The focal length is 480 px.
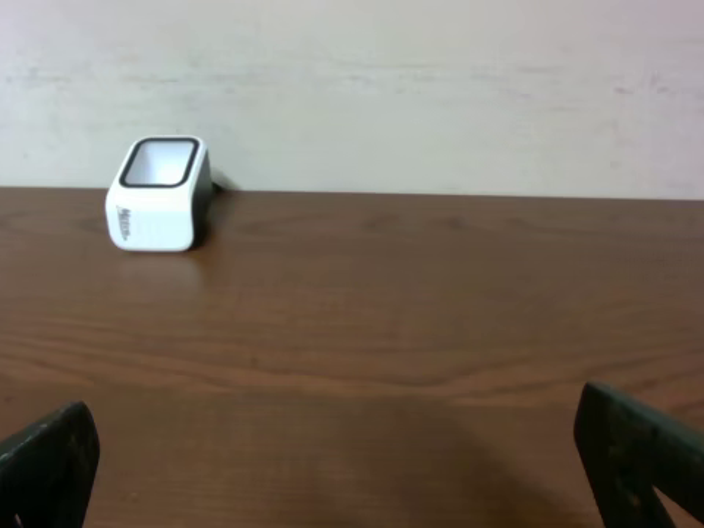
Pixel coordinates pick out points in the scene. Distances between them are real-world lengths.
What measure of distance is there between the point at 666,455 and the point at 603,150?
583mm

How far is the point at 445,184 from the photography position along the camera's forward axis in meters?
0.60

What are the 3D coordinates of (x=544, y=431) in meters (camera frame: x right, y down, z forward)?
(0.118, 0.103, 0.299)

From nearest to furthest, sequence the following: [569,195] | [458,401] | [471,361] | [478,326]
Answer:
[458,401] < [471,361] < [478,326] < [569,195]

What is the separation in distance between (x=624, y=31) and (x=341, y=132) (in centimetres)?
31.6

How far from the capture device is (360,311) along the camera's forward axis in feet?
1.31

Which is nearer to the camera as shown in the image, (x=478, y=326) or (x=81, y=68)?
(x=478, y=326)

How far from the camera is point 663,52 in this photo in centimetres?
52.0

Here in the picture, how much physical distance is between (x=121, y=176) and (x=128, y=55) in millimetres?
166

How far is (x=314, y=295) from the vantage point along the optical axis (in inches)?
16.50

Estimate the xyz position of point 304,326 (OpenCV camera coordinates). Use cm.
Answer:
(-3.9, 5.0, 38.3)

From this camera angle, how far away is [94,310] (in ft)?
1.29

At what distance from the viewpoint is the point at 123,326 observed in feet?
1.24

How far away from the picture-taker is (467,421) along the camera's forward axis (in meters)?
0.30

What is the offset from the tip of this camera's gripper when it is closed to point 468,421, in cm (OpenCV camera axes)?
(7.9, 6.5, 21.0)

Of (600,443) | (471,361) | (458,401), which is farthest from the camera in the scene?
(471,361)

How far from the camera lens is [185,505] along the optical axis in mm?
251

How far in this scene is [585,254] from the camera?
0.49m

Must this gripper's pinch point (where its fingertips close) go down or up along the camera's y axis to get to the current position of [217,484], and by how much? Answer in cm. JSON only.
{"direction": "down", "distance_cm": 8.9}

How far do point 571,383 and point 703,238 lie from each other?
31.0 centimetres

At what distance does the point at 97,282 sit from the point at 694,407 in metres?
0.48

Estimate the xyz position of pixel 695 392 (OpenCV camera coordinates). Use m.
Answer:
(0.230, 0.086, 0.330)

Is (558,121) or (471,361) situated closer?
(471,361)

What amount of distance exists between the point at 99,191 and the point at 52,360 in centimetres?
33.2

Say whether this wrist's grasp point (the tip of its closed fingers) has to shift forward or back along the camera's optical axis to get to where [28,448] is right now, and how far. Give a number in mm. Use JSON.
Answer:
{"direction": "back", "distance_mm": 23}

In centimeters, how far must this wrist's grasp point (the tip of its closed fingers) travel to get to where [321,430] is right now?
21.3

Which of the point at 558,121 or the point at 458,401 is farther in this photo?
the point at 558,121
